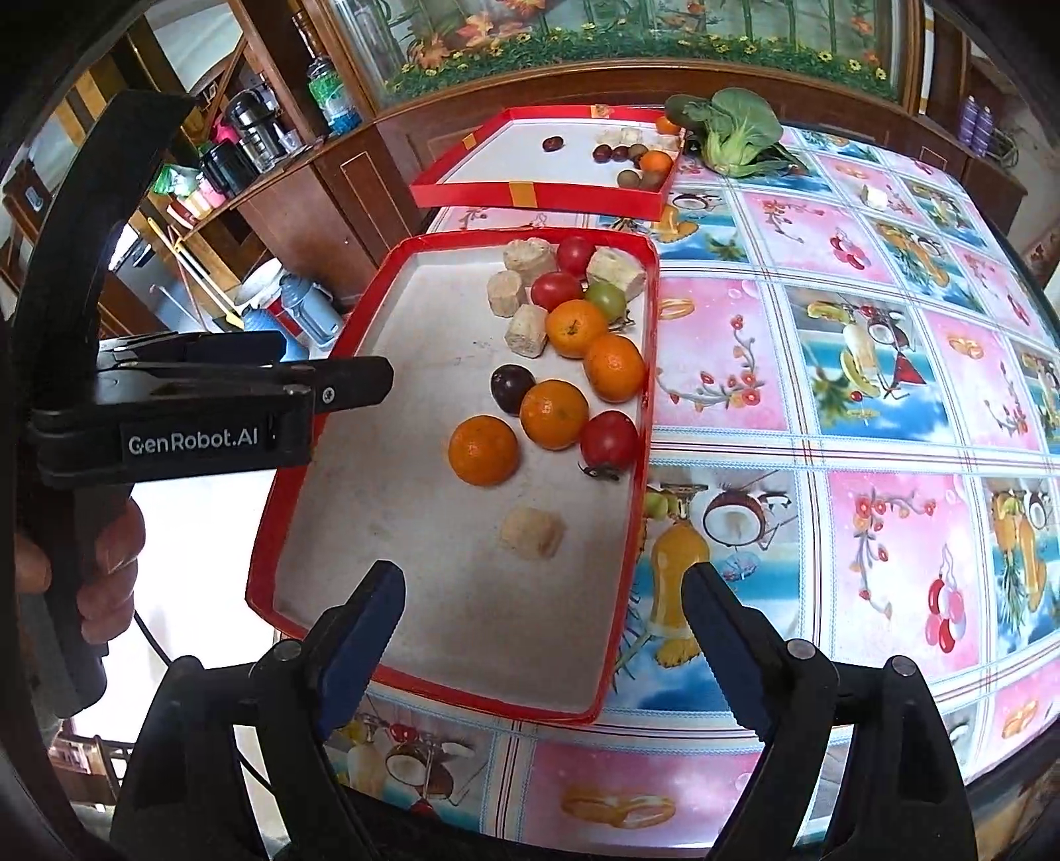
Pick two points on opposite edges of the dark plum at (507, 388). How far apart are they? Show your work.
Physical size ≈ 2.5 cm
Edge pixels: (498, 406), (521, 366)
Apparent size = √((521 − 498)² + (406 − 366)²) = 46 px
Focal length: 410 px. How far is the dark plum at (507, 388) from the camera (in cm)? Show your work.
Depth = focal length × physical size / apparent size = 410 × 2.5 / 46 = 22.3 cm
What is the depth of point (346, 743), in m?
0.172
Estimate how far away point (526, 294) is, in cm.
27.6
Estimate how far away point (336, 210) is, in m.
1.084
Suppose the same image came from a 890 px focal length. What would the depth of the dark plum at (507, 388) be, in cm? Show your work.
Depth = focal length × physical size / apparent size = 890 × 2.5 / 46 = 48.4 cm
